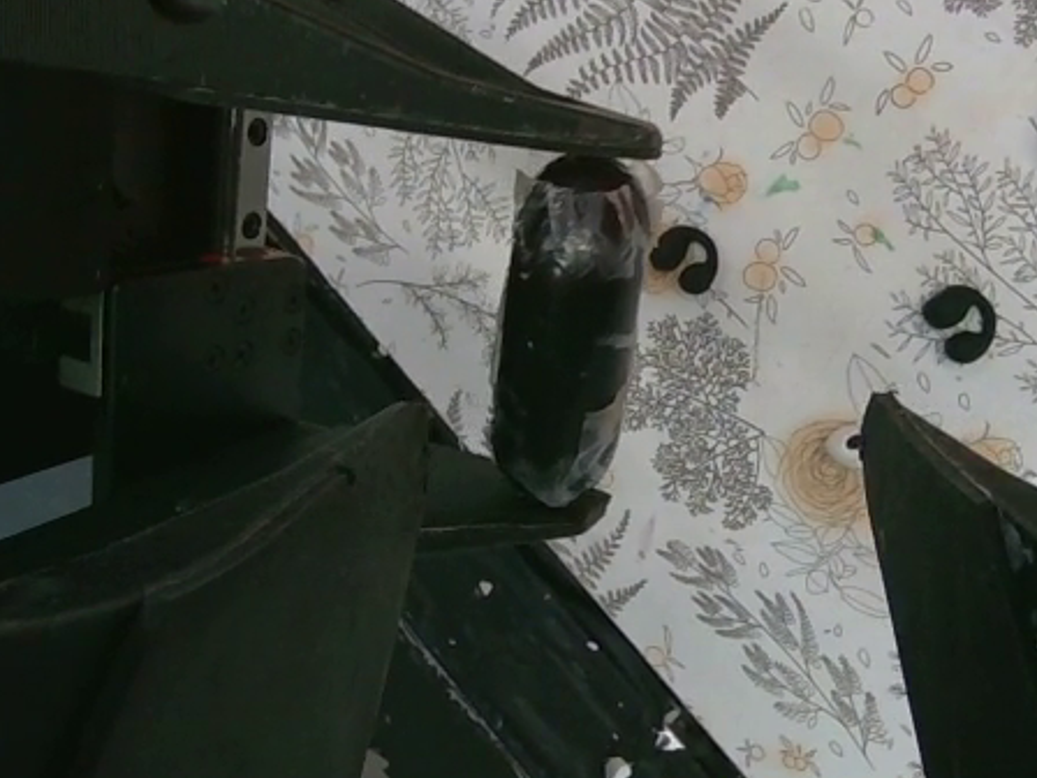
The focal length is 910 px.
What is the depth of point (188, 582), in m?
0.076
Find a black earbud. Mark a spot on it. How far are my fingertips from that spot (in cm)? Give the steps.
Where the fingertips would meet: at (645, 421), depth ≈ 14.9 cm
Black earbud: at (947, 306), depth ≈ 31.8 cm
Forward = object depth - fingertip depth = 31.8 - 14.9 = 16.9 cm
Right of the fingertips ≈ 10.4 cm
Down from the fingertips ≈ -1.8 cm
Total distance = √(forward² + right² + down²) = √(16.9² + 10.4² + (-1.8)²) = 19.9 cm
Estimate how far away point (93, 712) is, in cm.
6.1
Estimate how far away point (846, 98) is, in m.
0.336
